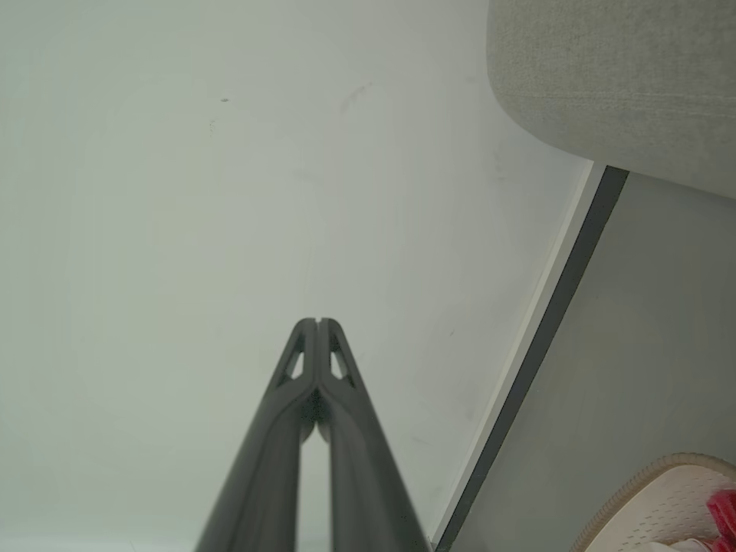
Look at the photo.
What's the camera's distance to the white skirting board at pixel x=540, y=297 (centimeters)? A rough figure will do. That's 67 centimeters.
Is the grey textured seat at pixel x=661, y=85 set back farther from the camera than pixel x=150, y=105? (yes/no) No.
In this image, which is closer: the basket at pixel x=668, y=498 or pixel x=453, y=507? the basket at pixel x=668, y=498
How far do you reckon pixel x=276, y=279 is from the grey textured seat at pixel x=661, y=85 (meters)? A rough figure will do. Best guess: 0.49 meters.
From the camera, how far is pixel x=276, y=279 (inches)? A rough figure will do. 23 inches from the camera.
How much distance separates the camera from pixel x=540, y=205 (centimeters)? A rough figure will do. The camera is 61 centimeters from pixel x=540, y=205.
